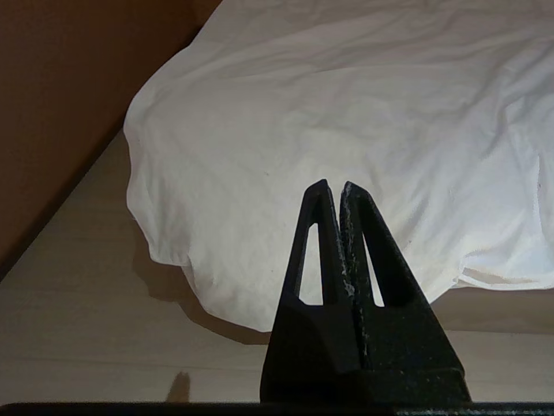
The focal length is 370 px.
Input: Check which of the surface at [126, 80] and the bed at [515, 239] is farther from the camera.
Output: the surface at [126, 80]
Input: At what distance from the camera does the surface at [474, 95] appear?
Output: roughly 21.5 inches
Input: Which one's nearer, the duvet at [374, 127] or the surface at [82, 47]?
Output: the duvet at [374, 127]
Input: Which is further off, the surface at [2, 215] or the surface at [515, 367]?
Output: the surface at [2, 215]
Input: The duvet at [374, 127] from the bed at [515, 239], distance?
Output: roughly 9.9 inches
